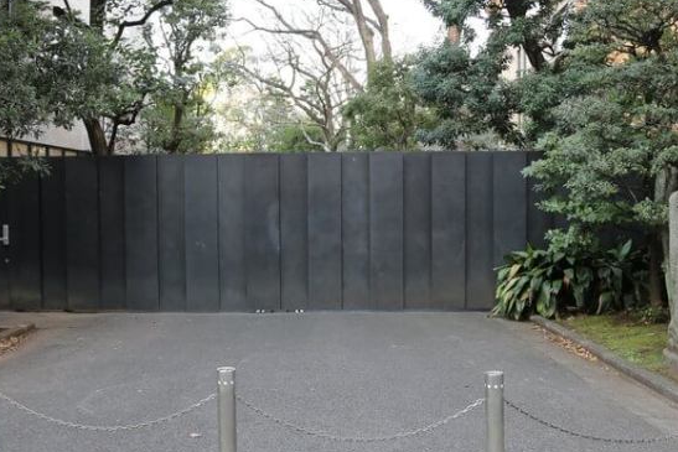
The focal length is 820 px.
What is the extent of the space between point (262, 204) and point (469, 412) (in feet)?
25.0

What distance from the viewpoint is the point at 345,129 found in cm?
2664

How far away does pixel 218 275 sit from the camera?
46.8 ft

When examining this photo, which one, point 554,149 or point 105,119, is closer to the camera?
point 554,149

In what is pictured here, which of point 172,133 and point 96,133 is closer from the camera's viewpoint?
point 96,133

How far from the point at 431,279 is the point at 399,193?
1.58m

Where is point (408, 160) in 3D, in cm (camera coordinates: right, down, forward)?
(119, -113, 1432)

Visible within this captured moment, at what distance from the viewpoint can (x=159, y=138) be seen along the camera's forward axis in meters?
21.6

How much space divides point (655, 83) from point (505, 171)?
4071mm

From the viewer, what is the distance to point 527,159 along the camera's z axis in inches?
563

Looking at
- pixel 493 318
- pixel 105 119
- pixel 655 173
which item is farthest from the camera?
pixel 105 119

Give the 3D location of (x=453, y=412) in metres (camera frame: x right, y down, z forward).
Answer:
(1.04, 1.72, 7.60)

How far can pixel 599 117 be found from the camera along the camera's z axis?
10994mm

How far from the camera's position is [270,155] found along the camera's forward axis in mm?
14238

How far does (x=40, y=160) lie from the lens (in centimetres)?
1243

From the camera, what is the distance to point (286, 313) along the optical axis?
1413 centimetres

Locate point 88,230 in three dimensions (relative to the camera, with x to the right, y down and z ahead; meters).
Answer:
(-4.41, 0.09, 14.24)

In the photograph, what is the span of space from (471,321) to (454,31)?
38.0 feet

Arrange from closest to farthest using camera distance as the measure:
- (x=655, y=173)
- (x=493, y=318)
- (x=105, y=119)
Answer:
1. (x=655, y=173)
2. (x=493, y=318)
3. (x=105, y=119)

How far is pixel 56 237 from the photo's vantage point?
14263mm

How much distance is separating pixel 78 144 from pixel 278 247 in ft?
44.9

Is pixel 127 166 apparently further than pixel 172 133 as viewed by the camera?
No

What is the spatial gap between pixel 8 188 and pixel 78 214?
1341 millimetres
